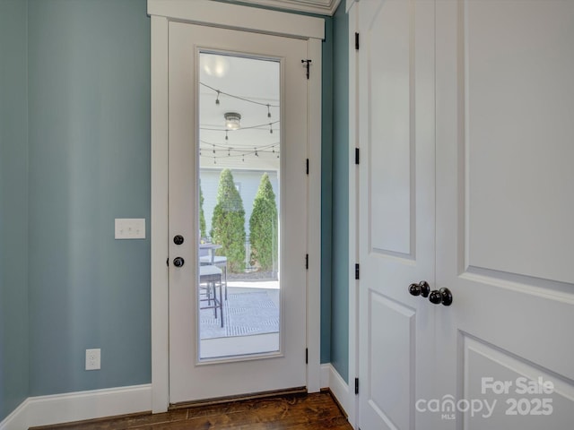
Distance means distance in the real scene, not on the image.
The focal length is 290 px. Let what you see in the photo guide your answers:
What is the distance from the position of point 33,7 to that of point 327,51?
5.71ft

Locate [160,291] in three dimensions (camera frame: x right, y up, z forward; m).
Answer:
(-0.77, -0.46, 1.77)

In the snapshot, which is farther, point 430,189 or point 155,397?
point 155,397

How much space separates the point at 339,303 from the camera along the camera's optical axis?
1.91m

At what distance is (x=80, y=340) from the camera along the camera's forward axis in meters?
1.70

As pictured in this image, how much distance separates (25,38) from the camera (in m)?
1.62

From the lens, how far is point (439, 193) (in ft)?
3.39

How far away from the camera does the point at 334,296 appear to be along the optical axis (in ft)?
6.54

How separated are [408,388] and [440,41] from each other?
135 cm

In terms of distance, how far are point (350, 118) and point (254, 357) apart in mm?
1616

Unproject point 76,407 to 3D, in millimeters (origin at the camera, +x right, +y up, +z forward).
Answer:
(-1214, -1110, 1687)

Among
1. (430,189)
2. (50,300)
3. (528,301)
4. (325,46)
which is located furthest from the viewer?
(325,46)

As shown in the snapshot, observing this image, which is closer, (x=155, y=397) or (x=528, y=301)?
(x=528, y=301)

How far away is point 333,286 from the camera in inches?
79.1

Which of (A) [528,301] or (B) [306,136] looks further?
(B) [306,136]

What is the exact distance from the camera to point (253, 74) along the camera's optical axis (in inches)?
76.8

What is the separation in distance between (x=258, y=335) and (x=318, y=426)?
0.62 metres

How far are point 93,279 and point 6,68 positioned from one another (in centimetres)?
119

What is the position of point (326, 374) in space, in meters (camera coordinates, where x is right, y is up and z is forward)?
(0.27, -1.10, 2.00)

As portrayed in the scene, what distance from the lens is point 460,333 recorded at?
97cm

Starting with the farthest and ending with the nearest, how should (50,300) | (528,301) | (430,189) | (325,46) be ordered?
(325,46) → (50,300) → (430,189) → (528,301)

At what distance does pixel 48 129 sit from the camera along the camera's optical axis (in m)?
1.66

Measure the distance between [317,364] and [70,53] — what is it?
2.45 meters
